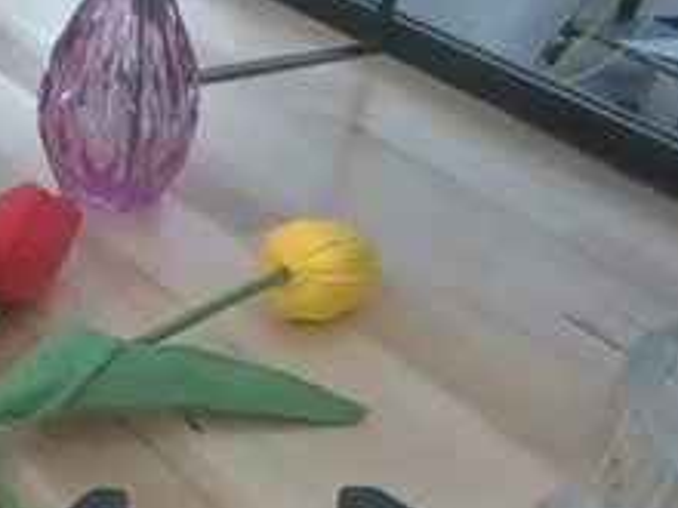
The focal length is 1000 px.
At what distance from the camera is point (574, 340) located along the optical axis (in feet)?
1.226

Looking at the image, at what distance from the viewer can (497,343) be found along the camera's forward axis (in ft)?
1.178

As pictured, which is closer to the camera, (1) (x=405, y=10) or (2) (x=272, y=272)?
(2) (x=272, y=272)

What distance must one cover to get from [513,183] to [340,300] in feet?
0.571

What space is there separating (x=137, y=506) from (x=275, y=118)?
0.271 m

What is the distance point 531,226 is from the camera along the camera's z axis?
1.466 ft

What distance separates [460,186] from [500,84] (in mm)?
121

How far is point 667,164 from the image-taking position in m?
0.517

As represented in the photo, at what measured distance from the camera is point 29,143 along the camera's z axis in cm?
40.6

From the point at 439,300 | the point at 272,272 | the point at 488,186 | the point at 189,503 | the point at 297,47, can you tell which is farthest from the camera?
the point at 297,47

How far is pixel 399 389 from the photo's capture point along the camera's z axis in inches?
12.64

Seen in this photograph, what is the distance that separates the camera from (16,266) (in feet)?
0.953

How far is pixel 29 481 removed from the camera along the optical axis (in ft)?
0.802

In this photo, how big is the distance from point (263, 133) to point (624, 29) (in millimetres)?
3338

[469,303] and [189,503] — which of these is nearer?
[189,503]

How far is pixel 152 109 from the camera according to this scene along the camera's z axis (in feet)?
1.154

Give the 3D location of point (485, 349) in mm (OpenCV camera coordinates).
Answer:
(48, 33, 353)

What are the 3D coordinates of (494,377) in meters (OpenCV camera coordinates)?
(0.049, 0.041, 0.341)

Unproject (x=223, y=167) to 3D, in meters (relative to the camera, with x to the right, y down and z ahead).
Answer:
(-0.050, -0.036, 0.427)

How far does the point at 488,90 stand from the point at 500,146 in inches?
2.35

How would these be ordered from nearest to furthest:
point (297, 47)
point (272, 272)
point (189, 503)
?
point (189, 503) < point (272, 272) < point (297, 47)

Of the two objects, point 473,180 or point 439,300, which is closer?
point 439,300

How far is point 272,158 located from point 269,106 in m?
0.060
